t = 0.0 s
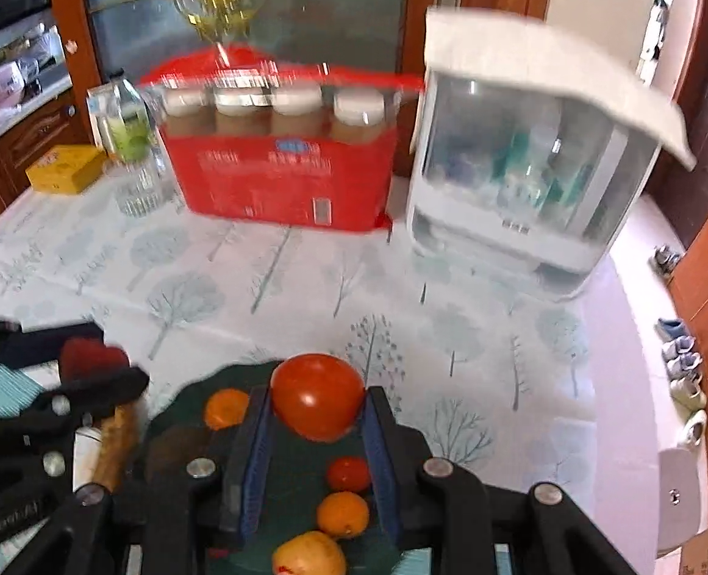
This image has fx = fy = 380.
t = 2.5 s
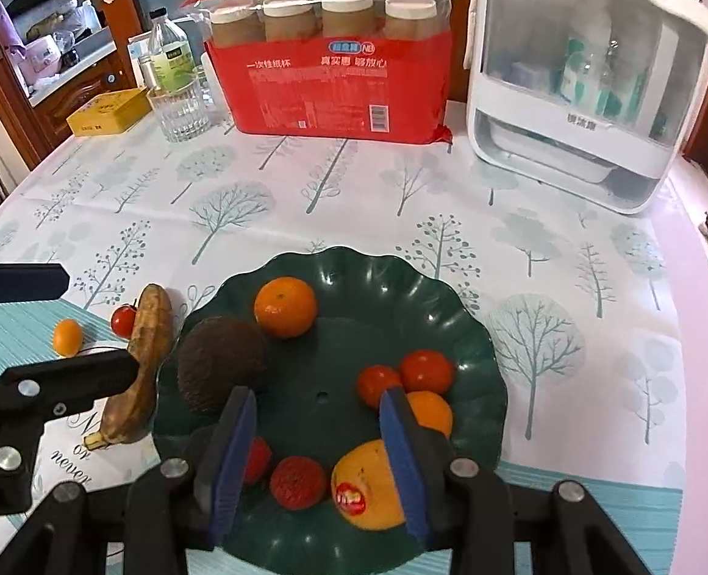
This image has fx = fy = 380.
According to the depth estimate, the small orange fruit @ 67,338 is 26 centimeters from the camera.
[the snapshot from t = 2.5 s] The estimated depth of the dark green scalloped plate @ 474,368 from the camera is 24 centimeters.
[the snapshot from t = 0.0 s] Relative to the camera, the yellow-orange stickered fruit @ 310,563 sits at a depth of 20 centimeters.
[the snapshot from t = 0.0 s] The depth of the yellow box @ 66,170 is 51 centimeters.
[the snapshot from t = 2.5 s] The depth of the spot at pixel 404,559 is 17 centimeters.
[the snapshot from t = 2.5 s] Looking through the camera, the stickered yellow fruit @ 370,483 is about 17 centimeters away.
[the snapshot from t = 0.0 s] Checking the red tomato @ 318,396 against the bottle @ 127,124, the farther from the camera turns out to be the bottle.
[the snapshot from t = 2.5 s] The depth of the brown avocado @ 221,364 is 22 centimeters.
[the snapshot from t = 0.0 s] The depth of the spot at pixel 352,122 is 36 centimeters.
